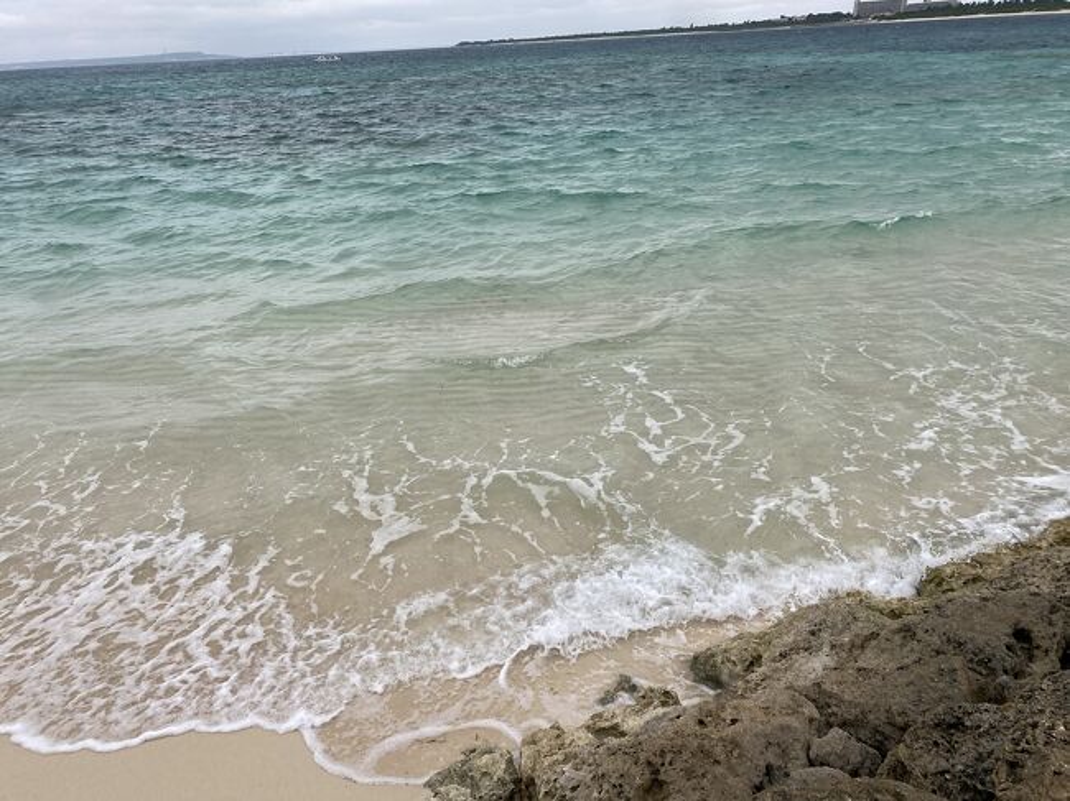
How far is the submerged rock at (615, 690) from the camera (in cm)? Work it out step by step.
Edge pixels: (602, 706), (632, 676)
Actual size ~ 26.8 cm
Size in the image = sqrt((632 - 602)**2 + (706 - 676)**2) = 42 px
Focal length ~ 750 px
Distance = focal length * actual size / size in the image = 750 * 26.8 / 42 = 478.6 cm
